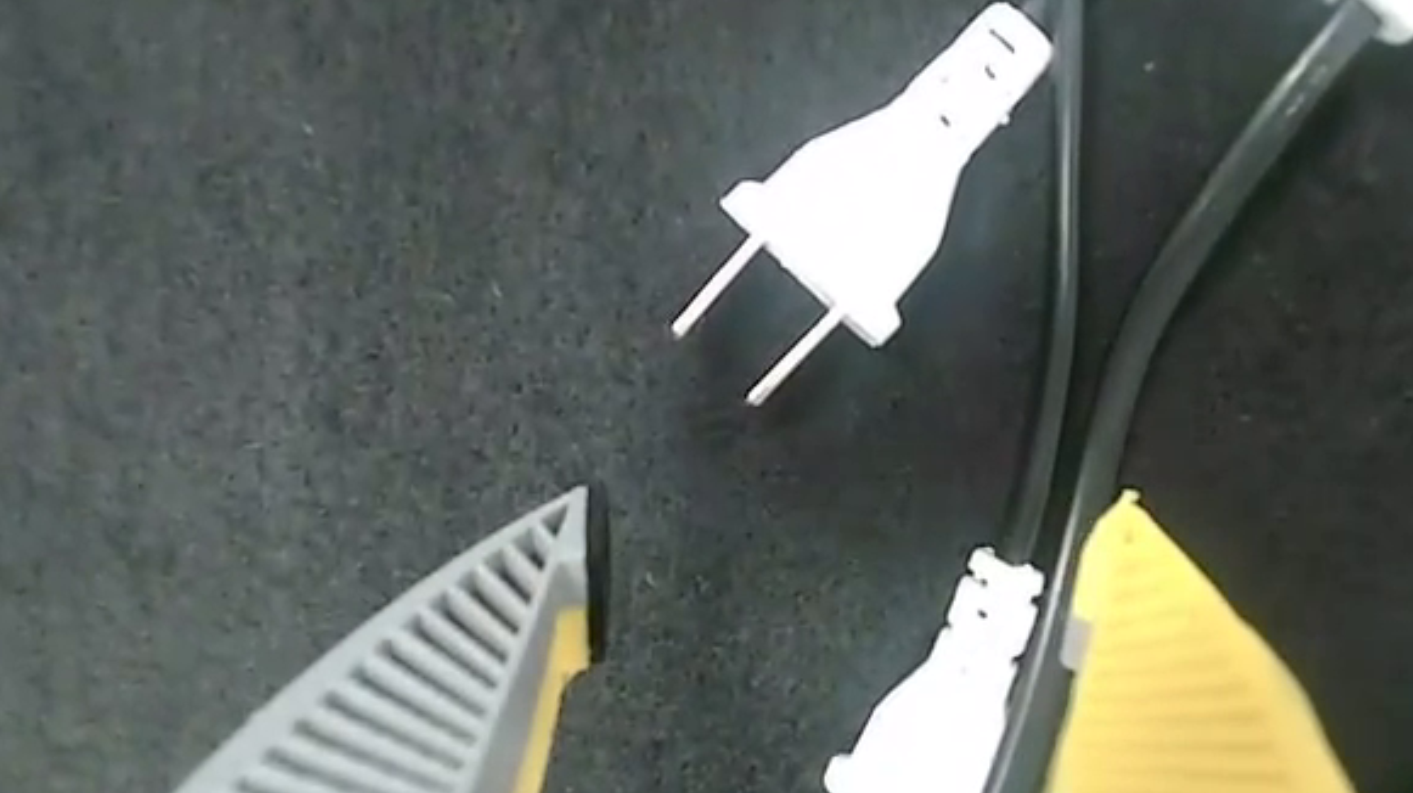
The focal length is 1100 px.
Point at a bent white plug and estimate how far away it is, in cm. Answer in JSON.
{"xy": [908, 786], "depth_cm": 13.5}
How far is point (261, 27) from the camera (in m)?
0.132
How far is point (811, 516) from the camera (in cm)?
14.1
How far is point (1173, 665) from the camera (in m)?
0.089
